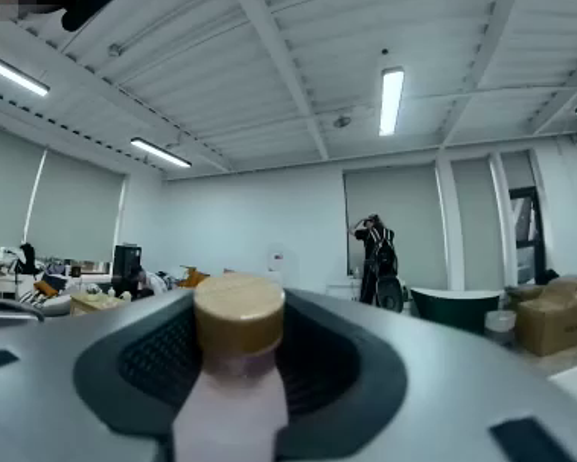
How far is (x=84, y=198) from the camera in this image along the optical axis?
9.524 ft

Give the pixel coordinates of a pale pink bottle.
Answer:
(229, 438)

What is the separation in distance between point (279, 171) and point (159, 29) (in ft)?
9.524

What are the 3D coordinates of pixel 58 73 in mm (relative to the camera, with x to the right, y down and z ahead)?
(-1981, -1260, 1029)

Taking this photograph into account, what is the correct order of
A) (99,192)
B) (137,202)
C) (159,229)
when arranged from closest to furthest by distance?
(99,192), (137,202), (159,229)

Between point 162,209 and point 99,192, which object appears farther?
point 162,209

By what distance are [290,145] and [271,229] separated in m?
1.377

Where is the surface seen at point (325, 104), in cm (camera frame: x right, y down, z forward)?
(44.7, -135.5, 225.8)

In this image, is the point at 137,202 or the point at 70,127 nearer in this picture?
the point at 70,127

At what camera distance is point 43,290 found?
2009 mm

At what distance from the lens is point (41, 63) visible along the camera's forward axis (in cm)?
84.6

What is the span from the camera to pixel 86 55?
107.0cm

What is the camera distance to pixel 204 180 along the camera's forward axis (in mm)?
4153

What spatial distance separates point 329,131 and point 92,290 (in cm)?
346.3

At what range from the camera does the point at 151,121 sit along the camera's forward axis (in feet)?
6.977

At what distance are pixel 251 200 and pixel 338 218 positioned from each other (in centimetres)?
147.5

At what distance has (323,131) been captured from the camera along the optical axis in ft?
9.466

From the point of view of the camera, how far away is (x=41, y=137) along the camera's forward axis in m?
1.969
